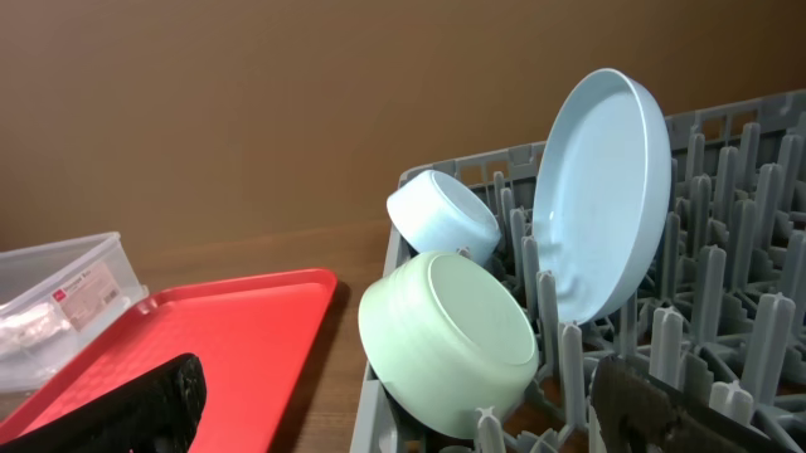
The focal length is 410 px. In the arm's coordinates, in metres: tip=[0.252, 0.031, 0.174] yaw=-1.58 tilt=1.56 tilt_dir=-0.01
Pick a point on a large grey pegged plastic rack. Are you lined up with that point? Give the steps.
Large grey pegged plastic rack: at (718, 302)
Spot straight below the gripper: below the picture
Offset right in the picture ≈ 0.191 m
Offset up in the picture ≈ 0.156 m
Picture right, in the arm's axes = (cos(yaw), sin(yaw)) = (cos(-1.58), sin(-1.58)) = (-0.009, -1.000)
Picture up, in the arm's axes = (-sin(yaw), cos(yaw)) = (1.000, -0.009)
Move = offset right × picture right + offset up × picture up = 0.191 × (-0.009, -1.000) + 0.156 × (1.000, -0.009) = (0.154, -0.192) m
New position = tip + move = (0.252, 0.031) + (0.154, -0.192) = (0.406, -0.161) m
Distance to move = √(0.154² + (-0.192)²) = 0.246 m
Lined up (within 0.02 m)? 0.246 ≥ 0.02, so no
